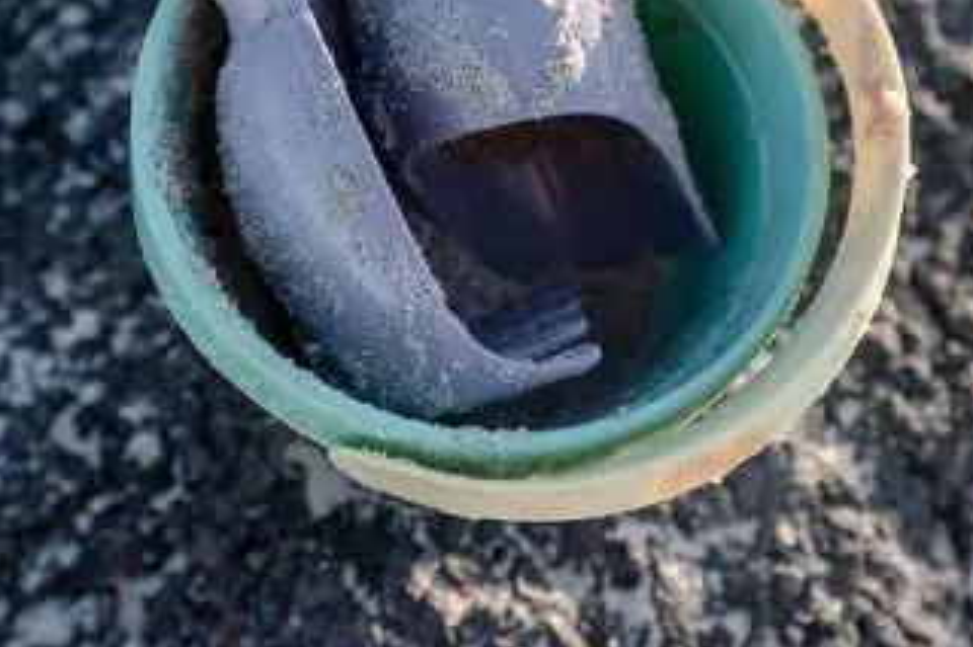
Question: Looking at this photo, what's the depth of the second toy shovel near (326, 153)?
Answer: roughly 673mm

Question: Quick one: depth of the point at (74, 208)?
Answer: roughly 812mm

Question: Please tell me the depth of the plastic bucket as seen from the camera.
Answer: roughly 756mm

Question: What's the distance from my viewpoint to the point at (183, 132)?
Answer: roughly 707mm

Question: What distance separates the point at (62, 250) from the camera?
Answer: roughly 806mm

